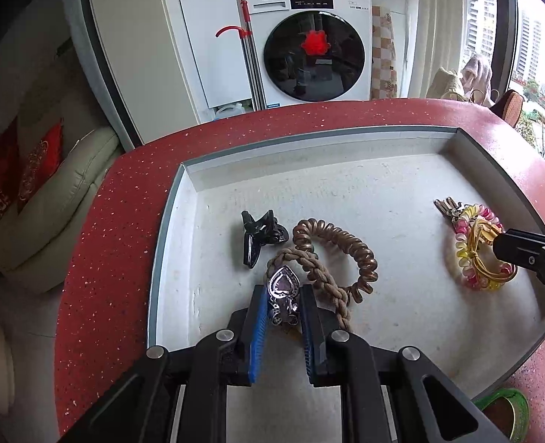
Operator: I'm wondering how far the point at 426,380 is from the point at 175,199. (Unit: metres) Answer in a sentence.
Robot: The real-world distance between the point at 175,199 and the point at 426,380 is approximately 0.181 m.
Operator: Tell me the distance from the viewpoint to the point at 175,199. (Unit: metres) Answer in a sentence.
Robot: Seen from the camera, the point at 175,199 lies at a depth of 0.162 m.
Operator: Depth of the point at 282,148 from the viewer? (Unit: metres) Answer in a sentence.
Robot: The camera is separated from the point at 282,148 by 0.187 m.
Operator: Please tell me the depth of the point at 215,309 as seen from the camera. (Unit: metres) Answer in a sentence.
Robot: Measured from the camera, the point at 215,309 is 0.133 m away.
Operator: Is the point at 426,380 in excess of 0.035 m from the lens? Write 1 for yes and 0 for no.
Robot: 1
